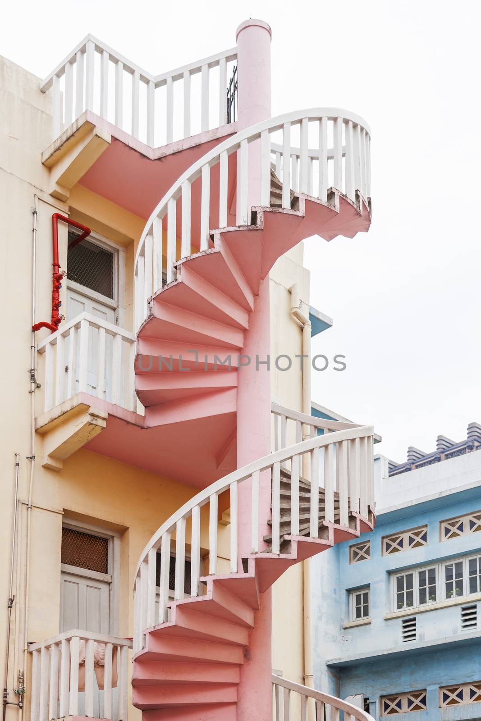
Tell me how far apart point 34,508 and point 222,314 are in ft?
7.38

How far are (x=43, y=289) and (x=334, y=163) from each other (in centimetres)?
285

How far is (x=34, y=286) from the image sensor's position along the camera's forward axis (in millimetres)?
9195

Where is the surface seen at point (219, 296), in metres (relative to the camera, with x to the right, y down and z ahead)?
(-0.18, -0.54, 8.57)

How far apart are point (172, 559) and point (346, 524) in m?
2.34

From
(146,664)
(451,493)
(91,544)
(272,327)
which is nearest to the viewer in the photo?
(146,664)

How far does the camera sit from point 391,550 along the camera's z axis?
763 inches

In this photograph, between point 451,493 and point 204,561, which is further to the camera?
point 451,493

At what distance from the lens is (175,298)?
27.6ft

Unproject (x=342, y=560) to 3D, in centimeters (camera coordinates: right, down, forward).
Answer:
(203, 397, 2025)

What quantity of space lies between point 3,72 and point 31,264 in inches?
77.6

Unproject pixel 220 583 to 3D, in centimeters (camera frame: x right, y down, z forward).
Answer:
(-15, 166, 760)

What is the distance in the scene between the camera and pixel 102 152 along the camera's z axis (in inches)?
379

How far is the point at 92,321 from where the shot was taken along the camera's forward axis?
868 centimetres

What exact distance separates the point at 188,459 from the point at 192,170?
2.68m

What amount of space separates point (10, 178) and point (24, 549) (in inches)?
136

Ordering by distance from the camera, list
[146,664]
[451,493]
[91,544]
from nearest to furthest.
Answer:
[146,664] < [91,544] < [451,493]

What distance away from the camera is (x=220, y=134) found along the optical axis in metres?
9.50

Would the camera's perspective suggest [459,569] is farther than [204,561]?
Yes

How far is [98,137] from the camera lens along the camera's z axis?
31.1 ft

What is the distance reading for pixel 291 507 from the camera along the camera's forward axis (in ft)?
25.2

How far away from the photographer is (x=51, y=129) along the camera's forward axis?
9977 mm

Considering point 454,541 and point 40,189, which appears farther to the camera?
point 454,541
